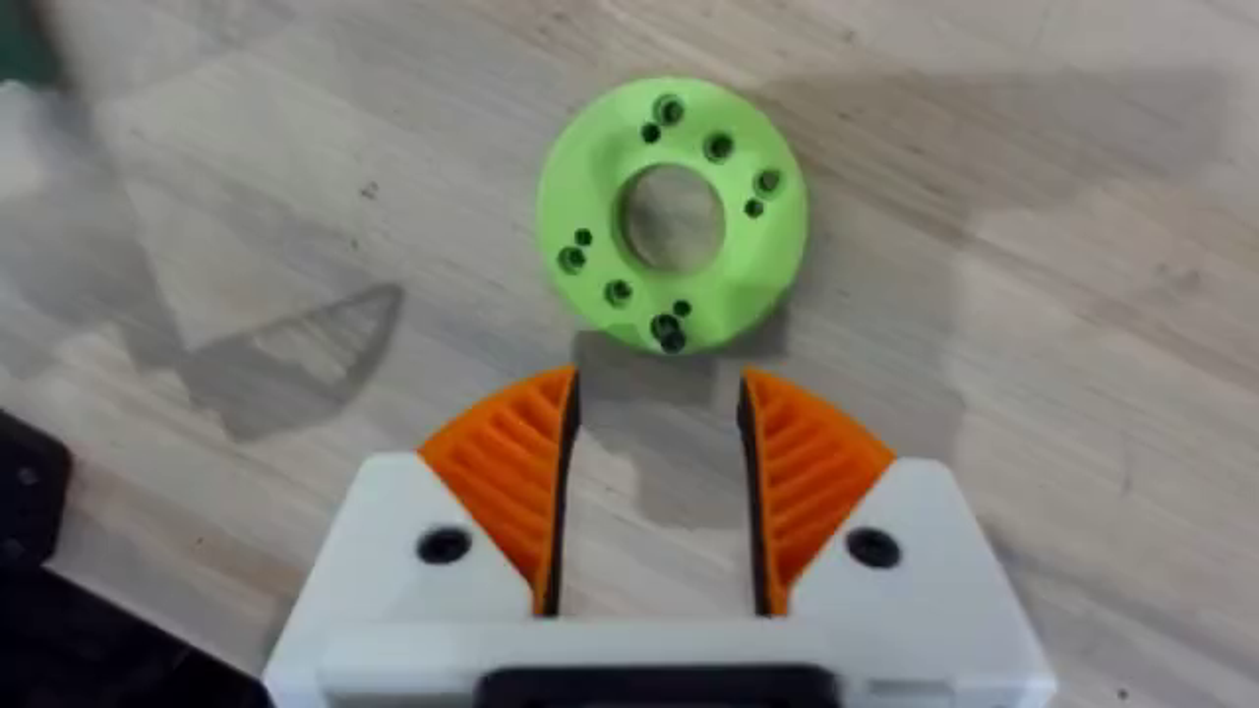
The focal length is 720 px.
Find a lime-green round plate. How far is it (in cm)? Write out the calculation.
Position in the image: (661, 120)
Opposite edges: (575, 118), (767, 310)
Size in pixels = sqrt((767 - 575)^2 + (310 - 118)^2) = 272 px
Physical size: about 9.0 cm
Depth = focal length * physical size / size in pixels = 720 * 9.0 / 272 = 23.8 cm
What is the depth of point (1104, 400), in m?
0.247
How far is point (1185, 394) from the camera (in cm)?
24.2
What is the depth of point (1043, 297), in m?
0.241
